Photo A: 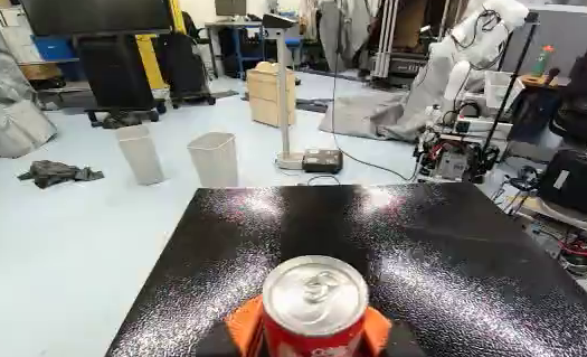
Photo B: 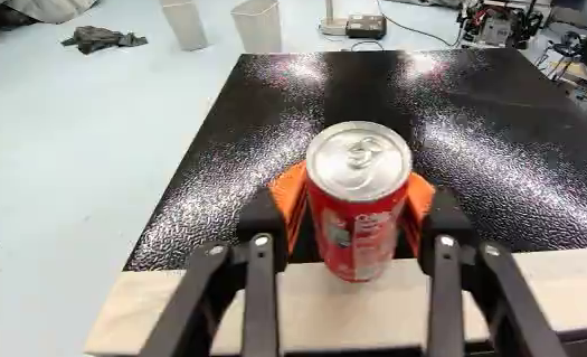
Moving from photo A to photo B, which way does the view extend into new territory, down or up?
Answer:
down
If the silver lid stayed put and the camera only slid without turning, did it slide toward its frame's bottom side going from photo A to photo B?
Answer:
yes
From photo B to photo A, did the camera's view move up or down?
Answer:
up
